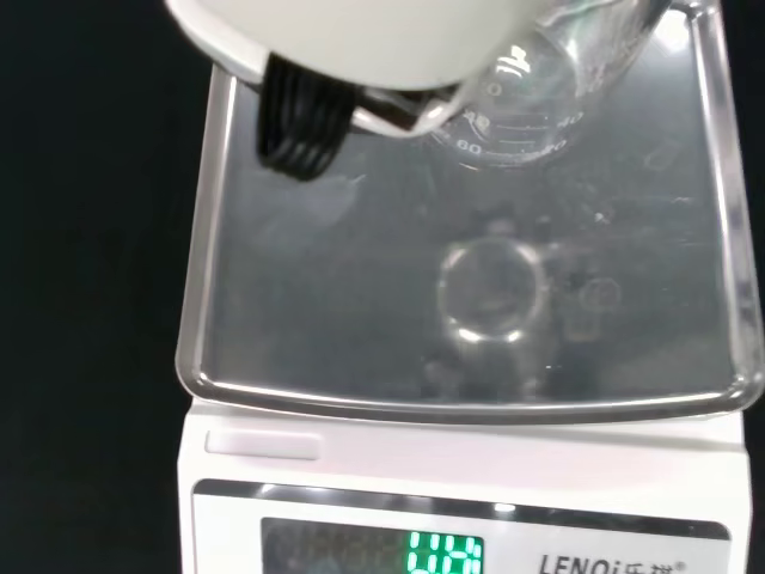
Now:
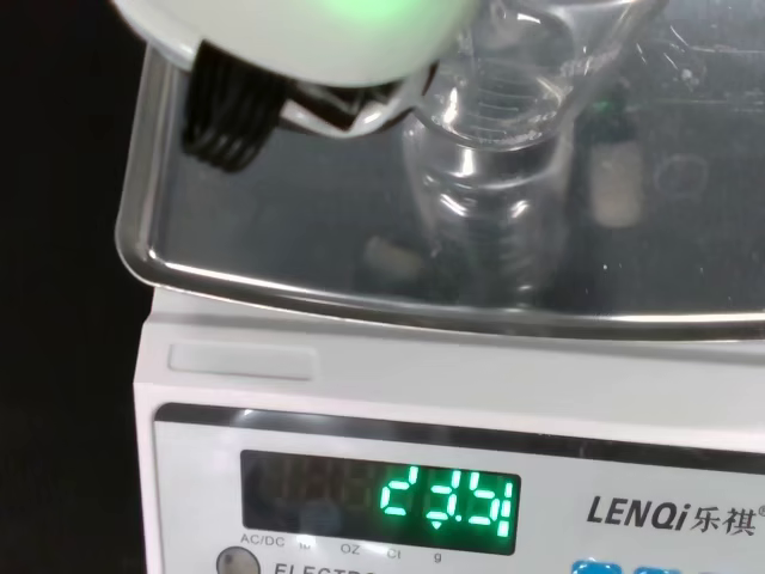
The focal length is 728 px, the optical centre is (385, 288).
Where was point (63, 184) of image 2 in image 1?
[124, 303]
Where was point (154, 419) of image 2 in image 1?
[193, 492]
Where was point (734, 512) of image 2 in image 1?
[655, 567]
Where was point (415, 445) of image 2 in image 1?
[402, 513]
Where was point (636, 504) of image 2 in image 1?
[577, 561]
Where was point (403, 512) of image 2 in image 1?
[393, 570]
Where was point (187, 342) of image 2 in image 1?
[220, 430]
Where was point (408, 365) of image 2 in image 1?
[394, 447]
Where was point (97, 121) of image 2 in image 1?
[152, 253]
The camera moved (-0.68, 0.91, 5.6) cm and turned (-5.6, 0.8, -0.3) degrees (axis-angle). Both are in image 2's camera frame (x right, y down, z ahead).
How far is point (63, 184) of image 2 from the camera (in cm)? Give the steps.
Same point in image 1: (124, 303)
Lens distortion: small
Corrected for the turn = (124, 303) rotated by (5.6, -0.8, 0.3) degrees = (112, 230)
Disparity in x = 112 − 63 = 49 px
Pixels from centre = 112 − 385 = -273 px
Depth = (focal length × move right − pixels from centre × move ahead) / disparity = (728 × (-0.68) − (-273) × 5.6) / 49 = (-495.04 − (-1528.8)) / 49 = 1033.76 / 49 = 21.1 cm
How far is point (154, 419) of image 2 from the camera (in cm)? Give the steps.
Same point in image 1: (193, 492)
Lens distortion: small
Corrected for the turn = (193, 492) rotated by (5.6, -0.8, 0.3) degrees = (186, 417)
Disparity in x = 186 − 154 = 32 px
Pixels from centre = 186 − 385 = -199 px
Depth = (focal length × move right − pixels from centre × move ahead) / disparity = (728 × (-0.68) − (-199) × 5.6) / 32 = (-495.04 − (-1114.4)) / 32 = 619.36 / 32 = 19.4 cm
